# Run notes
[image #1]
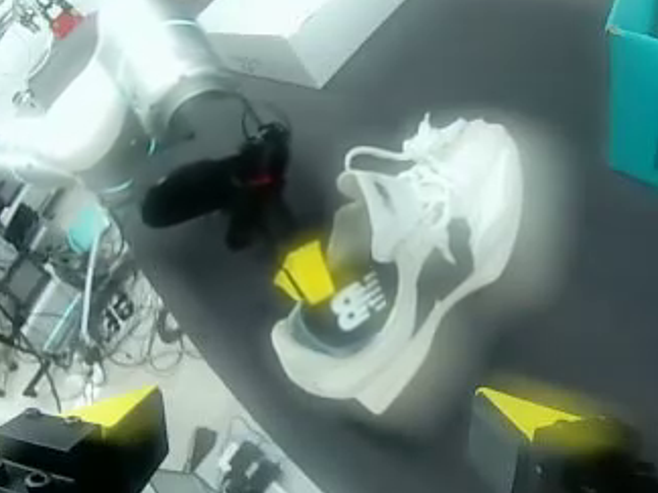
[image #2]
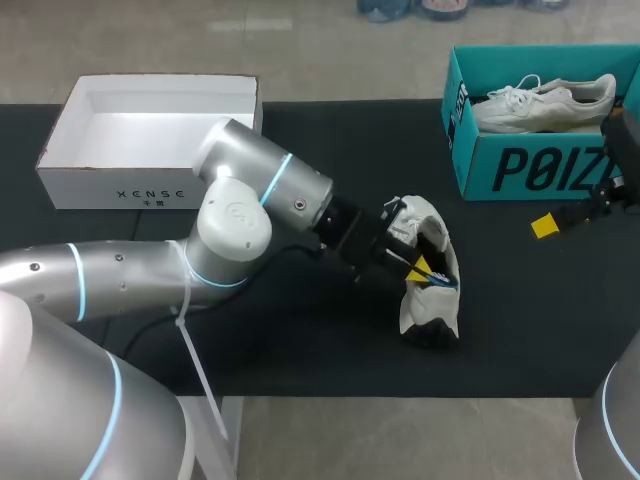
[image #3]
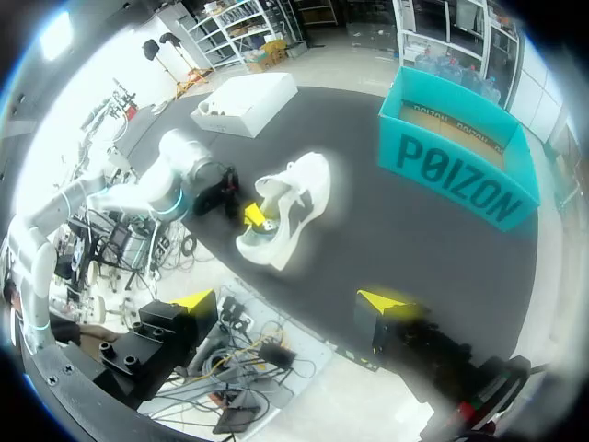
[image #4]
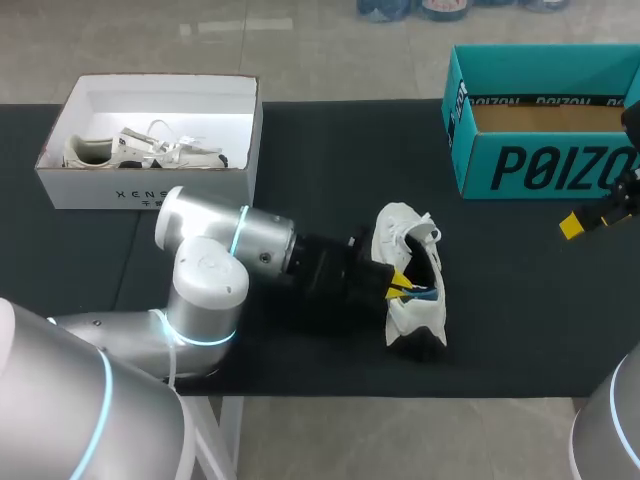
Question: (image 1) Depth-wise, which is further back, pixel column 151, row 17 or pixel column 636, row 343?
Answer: Pixel column 151, row 17.

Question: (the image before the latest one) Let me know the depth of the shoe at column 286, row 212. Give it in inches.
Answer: Around 13.6 inches.

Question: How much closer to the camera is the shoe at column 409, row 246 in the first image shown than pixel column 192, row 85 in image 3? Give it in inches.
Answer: 129.2 inches.

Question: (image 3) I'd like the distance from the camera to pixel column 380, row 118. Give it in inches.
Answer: Around 11.6 inches.

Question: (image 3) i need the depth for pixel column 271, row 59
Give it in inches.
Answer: Around 93.7 inches.

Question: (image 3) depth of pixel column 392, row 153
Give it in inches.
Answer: Around 14.0 inches.

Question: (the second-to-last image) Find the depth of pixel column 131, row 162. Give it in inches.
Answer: Around 42.9 inches.

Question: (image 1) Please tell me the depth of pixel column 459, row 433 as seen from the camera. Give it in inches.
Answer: Around 12.1 inches.

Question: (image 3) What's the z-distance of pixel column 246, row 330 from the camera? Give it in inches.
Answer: Around 39.5 inches.

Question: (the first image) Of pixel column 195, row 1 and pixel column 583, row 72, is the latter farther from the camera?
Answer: No.

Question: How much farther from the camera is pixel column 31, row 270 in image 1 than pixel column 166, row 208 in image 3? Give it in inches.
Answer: 49.4 inches.

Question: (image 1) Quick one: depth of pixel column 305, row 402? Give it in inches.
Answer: Around 15.0 inches.

